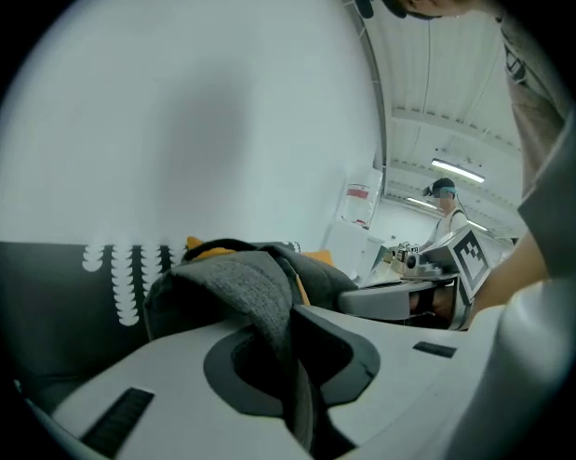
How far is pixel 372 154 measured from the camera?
6.241ft

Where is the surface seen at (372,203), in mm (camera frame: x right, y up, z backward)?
(683, 214, -1025)

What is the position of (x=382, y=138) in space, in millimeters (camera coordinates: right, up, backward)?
(2017, 1972, -2361)

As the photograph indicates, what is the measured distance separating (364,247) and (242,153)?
3.469 feet

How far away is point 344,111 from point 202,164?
1.068 metres

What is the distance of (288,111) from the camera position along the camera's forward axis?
464 millimetres

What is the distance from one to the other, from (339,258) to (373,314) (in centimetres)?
103.6

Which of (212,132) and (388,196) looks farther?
(388,196)

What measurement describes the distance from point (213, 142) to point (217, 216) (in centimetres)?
21.1

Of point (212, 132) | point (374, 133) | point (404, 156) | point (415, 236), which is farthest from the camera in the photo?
point (415, 236)

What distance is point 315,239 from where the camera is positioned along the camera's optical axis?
1.038m

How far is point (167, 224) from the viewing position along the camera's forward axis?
0.969ft

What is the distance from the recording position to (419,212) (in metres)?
4.398

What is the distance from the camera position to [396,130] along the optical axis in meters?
1.992

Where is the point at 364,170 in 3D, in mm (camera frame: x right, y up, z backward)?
(632, 500, -1035)

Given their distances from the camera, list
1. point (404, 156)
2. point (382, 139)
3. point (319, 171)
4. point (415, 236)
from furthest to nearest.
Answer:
point (415, 236) → point (404, 156) → point (382, 139) → point (319, 171)

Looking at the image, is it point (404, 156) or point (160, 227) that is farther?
point (404, 156)

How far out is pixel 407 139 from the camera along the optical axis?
81.78 inches

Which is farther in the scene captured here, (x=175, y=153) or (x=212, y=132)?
(x=212, y=132)

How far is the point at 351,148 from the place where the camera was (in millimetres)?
1086

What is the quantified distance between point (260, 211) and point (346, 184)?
0.952 meters

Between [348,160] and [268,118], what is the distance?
0.953 metres

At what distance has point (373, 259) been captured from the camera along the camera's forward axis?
181.1 cm
